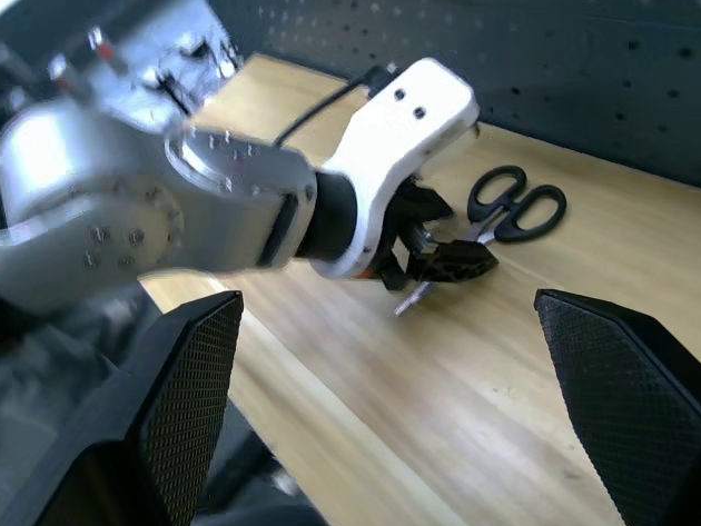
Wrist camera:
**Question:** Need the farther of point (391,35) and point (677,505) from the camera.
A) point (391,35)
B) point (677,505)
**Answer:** A

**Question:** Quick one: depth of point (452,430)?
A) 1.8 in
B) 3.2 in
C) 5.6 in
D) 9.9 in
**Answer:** D

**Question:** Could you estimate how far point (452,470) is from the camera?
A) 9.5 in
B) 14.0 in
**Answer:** A

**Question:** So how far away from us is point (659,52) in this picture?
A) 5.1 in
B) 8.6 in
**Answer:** B

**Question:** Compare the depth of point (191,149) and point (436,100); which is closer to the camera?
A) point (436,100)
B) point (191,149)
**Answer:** B

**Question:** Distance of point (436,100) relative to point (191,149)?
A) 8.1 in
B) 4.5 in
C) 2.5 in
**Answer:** B

